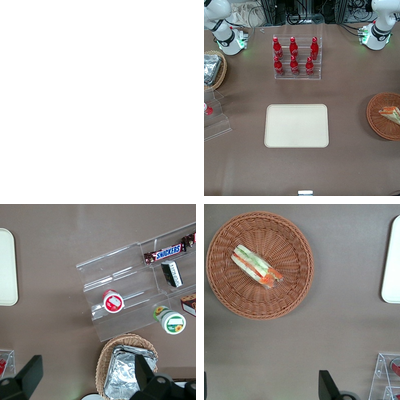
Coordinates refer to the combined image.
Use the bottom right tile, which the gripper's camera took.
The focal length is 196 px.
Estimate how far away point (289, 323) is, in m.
0.62
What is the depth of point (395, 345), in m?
0.66
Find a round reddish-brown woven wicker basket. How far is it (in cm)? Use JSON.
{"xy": [228, 243], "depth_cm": 55.2}
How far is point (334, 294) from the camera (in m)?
0.61
